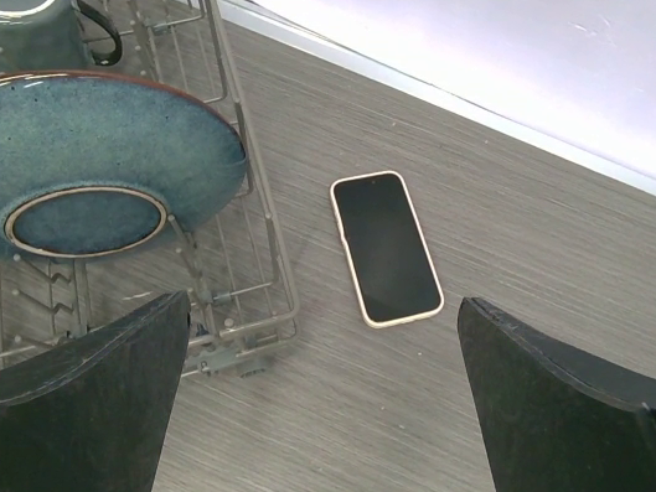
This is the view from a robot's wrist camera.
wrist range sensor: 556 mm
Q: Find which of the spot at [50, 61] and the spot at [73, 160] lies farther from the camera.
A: the spot at [50, 61]
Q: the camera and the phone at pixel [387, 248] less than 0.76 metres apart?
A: yes
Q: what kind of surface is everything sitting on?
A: it's a grey-brown surface with a streaky, wood-like grain.
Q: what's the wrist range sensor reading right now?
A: it's reading 556 mm.
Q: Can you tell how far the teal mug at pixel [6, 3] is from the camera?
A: 0.380 metres
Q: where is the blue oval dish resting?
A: in the wire dish rack
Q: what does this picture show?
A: a phone with a dark screen lies on a grey-brown surface beside a wire dish rack holding a blue oval dish and a mug, with two dark gripper fingers at the bottom.
